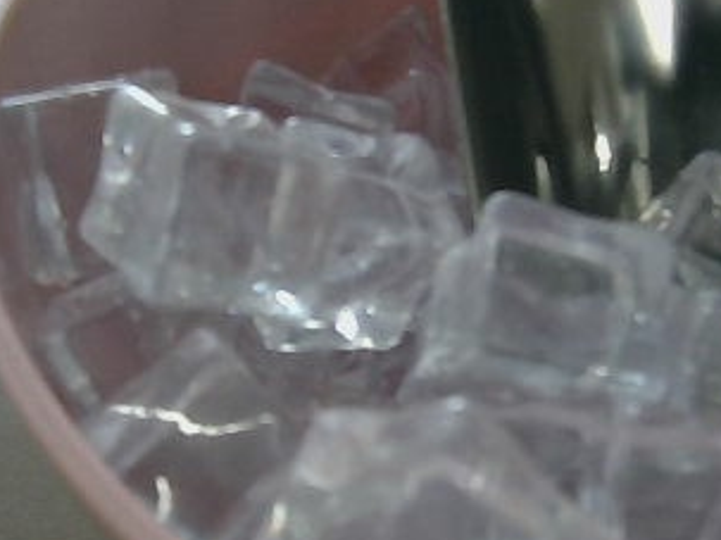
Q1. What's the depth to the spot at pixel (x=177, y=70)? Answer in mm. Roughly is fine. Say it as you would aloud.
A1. one hundred eighty-nine millimetres

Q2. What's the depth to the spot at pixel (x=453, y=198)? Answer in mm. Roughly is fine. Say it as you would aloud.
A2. one hundred eighty-five millimetres

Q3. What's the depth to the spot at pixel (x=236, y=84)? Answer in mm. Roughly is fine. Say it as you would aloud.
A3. two hundred three millimetres

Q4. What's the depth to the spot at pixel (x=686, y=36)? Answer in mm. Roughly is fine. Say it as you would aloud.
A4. one hundred seventy-four millimetres

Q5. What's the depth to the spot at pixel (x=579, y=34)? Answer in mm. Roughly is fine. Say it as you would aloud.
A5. one hundred seventy-seven millimetres

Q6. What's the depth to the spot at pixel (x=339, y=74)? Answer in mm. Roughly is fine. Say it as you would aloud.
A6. two hundred seventeen millimetres

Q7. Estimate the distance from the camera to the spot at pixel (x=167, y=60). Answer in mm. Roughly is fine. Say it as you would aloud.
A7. one hundred eighty-seven millimetres

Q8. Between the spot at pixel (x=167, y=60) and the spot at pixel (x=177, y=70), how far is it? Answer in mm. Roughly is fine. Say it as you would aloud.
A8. three millimetres

